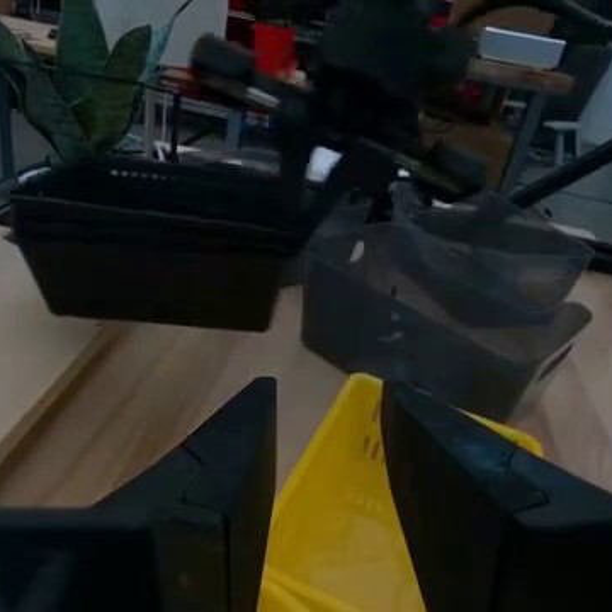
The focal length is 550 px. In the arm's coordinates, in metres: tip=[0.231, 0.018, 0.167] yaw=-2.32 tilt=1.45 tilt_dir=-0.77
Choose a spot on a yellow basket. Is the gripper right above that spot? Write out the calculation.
Yellow basket: at (332, 493)
Going straight down, the gripper lands: below the image
Offset right in the image ≈ 0.043 m
Offset up in the image ≈ 0.149 m
Image right, in the arm's axes = (cos(yaw), sin(yaw)) = (cos(-2.32), sin(-2.32)) = (-0.681, -0.732)
Image up, in the arm's axes = (-sin(yaw), cos(yaw)) = (0.732, -0.681)
Move = offset right * image right + offset up * image up = 0.043 * (-0.681, -0.732) + 0.149 * (0.732, -0.681) = (0.080, -0.133) m
Goal = tip + move = (0.231, 0.018) + (0.080, -0.133) = (0.311, -0.115) m
Distance to move = sqrt(0.080^2 + (-0.133)^2) = 0.155 m
Lined up (within 0.02 m)? 0.155 >= 0.02, so no
